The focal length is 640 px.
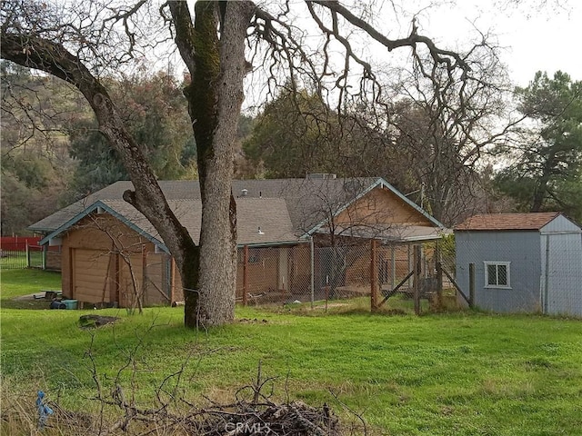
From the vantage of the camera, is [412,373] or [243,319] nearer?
[412,373]

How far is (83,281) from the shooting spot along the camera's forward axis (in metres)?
23.4

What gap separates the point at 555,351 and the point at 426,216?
1776 centimetres

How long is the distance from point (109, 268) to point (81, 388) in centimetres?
1288

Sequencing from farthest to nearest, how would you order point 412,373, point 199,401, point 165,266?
point 165,266
point 412,373
point 199,401

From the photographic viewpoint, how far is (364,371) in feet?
27.8

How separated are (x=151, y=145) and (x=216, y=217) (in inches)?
1167

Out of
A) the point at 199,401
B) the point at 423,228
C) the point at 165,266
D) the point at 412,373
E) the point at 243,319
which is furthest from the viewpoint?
the point at 423,228

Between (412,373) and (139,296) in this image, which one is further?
(139,296)

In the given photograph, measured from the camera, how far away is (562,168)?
3191 centimetres

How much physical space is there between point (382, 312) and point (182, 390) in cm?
821

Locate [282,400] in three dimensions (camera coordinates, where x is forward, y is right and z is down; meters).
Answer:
(6.73, -0.09, 1.92)

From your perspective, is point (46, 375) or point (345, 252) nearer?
point (46, 375)

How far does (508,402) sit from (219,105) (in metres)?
7.17

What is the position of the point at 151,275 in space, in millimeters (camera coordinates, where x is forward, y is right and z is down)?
(20609, -4493, 1859)

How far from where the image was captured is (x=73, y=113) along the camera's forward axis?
11.3 m

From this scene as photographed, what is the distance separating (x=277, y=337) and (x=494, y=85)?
18.7 ft

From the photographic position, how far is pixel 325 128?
14.6 meters

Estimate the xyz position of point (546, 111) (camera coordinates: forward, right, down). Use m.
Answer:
(30.41, 12.11, -5.07)

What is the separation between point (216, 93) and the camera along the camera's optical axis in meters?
11.6

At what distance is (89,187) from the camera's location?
40625 mm

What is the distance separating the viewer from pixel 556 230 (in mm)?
16328

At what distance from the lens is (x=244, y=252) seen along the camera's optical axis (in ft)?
56.1
